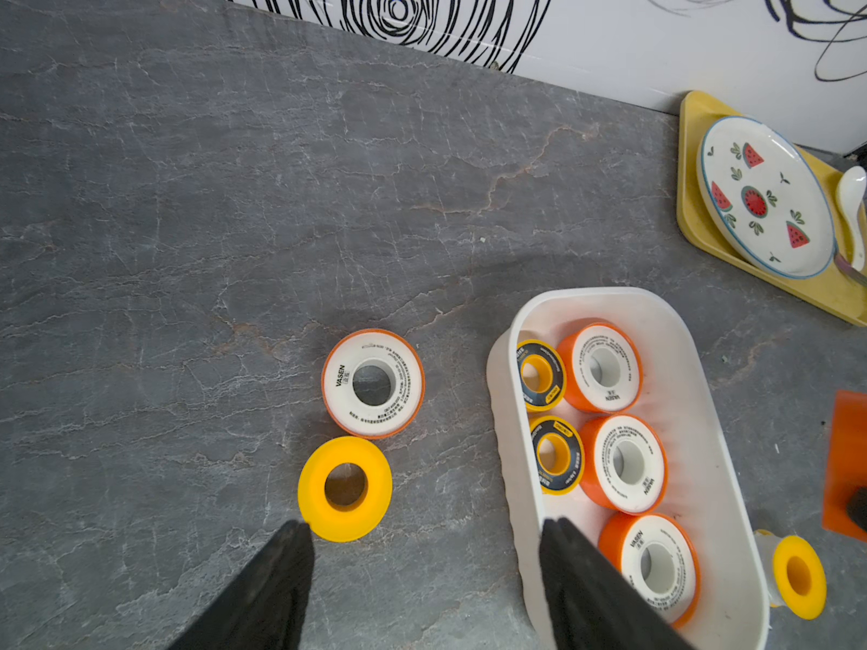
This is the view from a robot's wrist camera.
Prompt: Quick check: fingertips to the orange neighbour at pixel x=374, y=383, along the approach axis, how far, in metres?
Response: About 0.165 m

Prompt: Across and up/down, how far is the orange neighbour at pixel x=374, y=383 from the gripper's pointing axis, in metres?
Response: Left: 0.038 m, then down: 0.070 m

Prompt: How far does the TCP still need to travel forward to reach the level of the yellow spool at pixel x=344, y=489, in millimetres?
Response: About 113 mm

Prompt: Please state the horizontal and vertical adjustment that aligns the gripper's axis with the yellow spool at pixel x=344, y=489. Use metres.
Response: Left: 0.055 m, then down: 0.116 m

